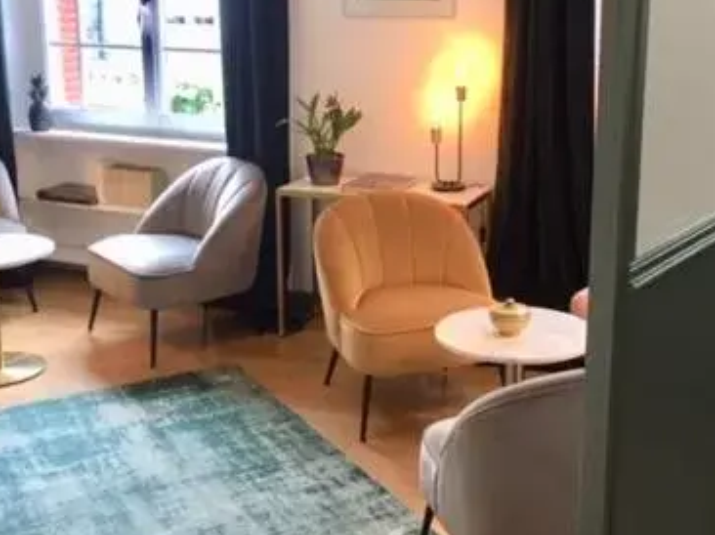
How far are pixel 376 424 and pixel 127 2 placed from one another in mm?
2798

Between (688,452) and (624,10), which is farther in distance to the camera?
(688,452)

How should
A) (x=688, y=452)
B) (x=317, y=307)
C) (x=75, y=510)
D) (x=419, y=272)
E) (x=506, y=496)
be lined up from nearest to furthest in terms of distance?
(x=688, y=452) → (x=506, y=496) → (x=75, y=510) → (x=419, y=272) → (x=317, y=307)

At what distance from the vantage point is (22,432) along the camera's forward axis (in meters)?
4.00

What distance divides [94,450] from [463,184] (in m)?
1.87

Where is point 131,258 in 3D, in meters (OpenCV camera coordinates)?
(-0.95, -0.04, 4.67)

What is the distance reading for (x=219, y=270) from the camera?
4.65 m

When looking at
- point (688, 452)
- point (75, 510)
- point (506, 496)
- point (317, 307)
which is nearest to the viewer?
point (688, 452)

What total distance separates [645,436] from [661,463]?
0.10m

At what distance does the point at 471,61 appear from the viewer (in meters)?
4.60

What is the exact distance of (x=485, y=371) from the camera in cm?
447

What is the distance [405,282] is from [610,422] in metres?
2.49

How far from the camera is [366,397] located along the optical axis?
384 cm

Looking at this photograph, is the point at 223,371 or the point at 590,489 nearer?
the point at 590,489

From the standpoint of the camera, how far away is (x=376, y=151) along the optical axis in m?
4.97

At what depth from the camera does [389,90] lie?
16.0 ft

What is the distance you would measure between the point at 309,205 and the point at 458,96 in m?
0.95

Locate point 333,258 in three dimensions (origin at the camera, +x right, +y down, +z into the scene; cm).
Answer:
(-9, -3, 395)

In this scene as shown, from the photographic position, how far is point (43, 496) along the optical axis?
3.51 metres

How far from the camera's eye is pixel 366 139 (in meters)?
4.98

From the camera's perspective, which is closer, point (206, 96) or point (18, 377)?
point (18, 377)

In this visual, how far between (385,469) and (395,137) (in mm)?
1808

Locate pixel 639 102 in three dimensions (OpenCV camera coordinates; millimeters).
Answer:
(428, -251, 1587)
